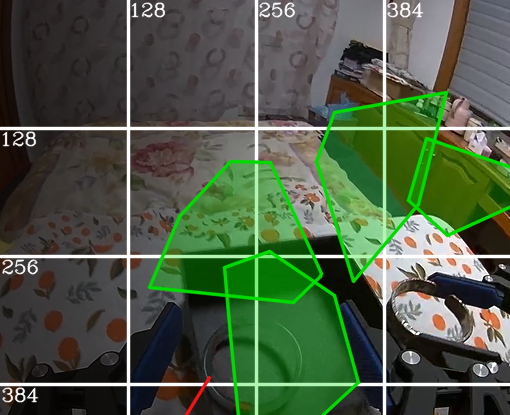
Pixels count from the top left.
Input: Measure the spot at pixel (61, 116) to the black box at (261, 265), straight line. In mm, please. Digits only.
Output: 2075
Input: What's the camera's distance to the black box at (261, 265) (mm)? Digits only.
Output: 199
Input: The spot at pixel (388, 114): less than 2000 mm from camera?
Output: Yes.
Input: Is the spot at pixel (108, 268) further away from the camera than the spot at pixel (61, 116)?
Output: No.
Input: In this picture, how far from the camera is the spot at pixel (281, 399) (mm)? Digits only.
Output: 143
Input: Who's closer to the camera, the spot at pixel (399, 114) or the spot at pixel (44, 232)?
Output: spot at pixel (44, 232)
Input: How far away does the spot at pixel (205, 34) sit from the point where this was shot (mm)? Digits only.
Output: 1539
